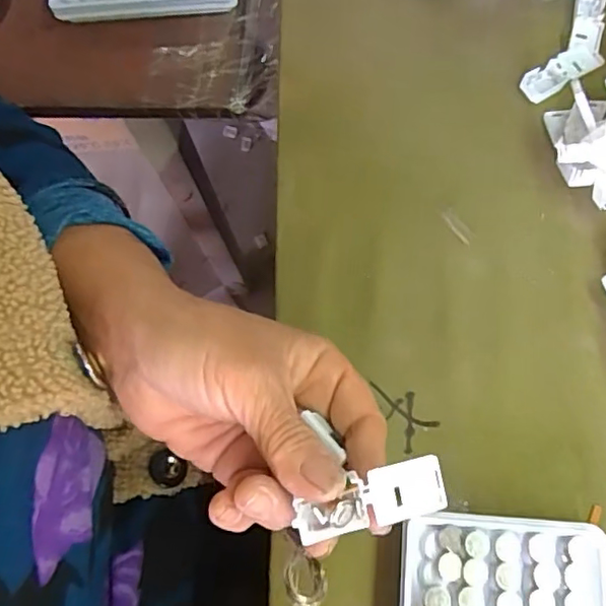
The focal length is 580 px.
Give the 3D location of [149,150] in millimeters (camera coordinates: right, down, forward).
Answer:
(-152, -154, 592)

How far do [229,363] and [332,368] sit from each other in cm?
4.8

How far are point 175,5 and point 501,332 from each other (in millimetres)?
321

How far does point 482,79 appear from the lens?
354mm

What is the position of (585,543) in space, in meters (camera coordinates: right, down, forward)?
(0.130, 0.110, 0.266)

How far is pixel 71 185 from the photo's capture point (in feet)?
1.07

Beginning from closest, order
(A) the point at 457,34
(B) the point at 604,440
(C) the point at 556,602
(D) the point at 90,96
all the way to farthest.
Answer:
(C) the point at 556,602, (B) the point at 604,440, (A) the point at 457,34, (D) the point at 90,96

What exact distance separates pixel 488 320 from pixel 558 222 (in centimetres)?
7.5

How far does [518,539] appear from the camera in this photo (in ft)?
0.88

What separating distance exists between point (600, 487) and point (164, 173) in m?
0.52

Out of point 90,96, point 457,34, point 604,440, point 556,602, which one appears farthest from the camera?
point 90,96

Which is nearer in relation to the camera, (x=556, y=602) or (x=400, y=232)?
(x=556, y=602)

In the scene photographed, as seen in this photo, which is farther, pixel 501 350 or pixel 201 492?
pixel 201 492

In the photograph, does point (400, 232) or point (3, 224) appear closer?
point (3, 224)

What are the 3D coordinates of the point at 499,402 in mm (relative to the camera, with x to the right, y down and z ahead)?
(106, 53, 307)

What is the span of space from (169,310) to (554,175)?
236 mm

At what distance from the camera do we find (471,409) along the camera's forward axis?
12.13 inches

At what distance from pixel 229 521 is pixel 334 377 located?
6.9 centimetres

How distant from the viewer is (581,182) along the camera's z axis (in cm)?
32.1

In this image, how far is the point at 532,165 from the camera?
0.34m

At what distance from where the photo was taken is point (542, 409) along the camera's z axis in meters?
0.30

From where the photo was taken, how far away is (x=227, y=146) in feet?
3.96

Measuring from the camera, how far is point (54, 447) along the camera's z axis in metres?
0.28
